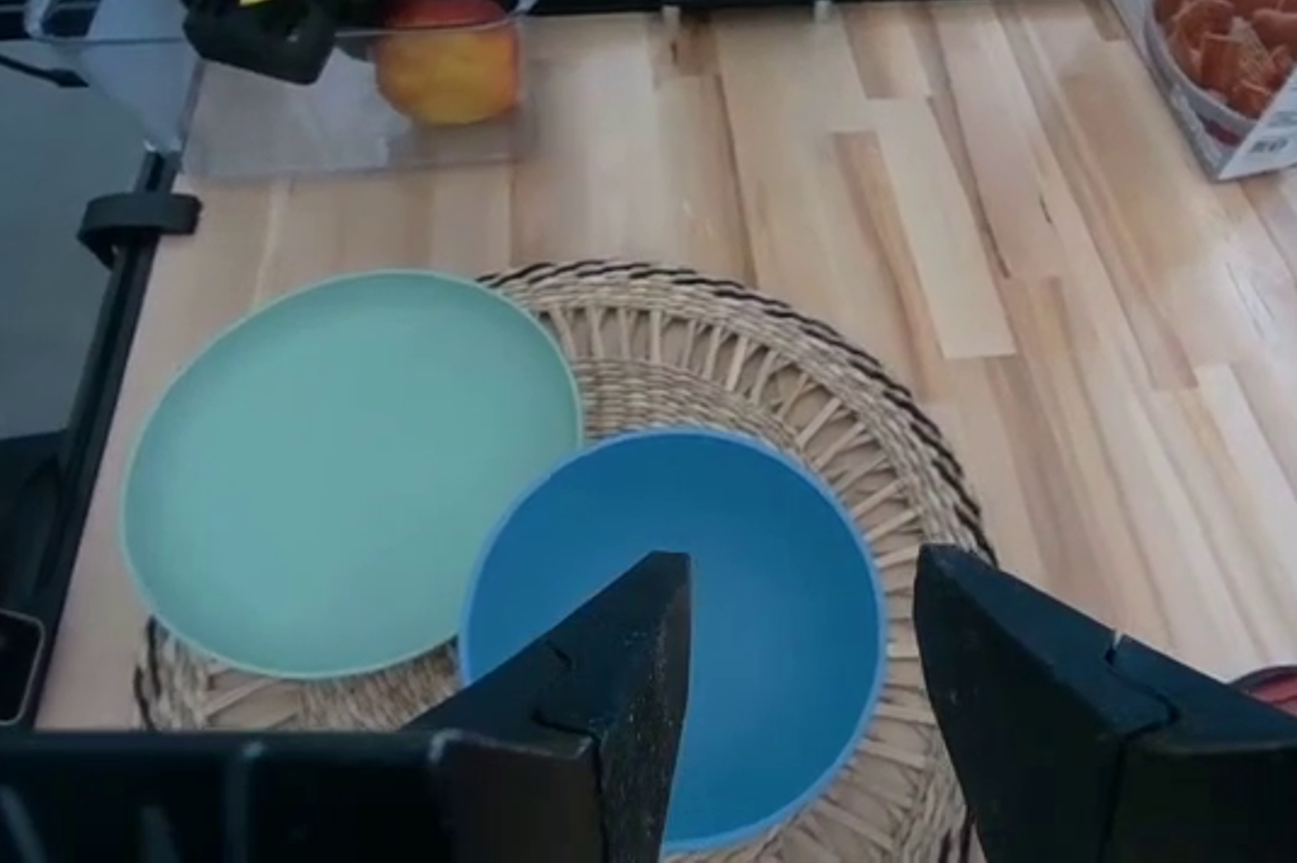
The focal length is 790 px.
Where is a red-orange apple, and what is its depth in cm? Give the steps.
Pixel: (444, 59)
Endpoints: (374, 58), (520, 58)
Size in pixels = 520 - 374 = 146 px
True size ≈ 7.8 cm
Distance = focal length · true size / size in pixels = 790 · 7.8 / 146 = 42.2 cm
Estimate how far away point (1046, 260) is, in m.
0.46
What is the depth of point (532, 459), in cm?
36.6
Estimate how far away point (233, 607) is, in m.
0.32
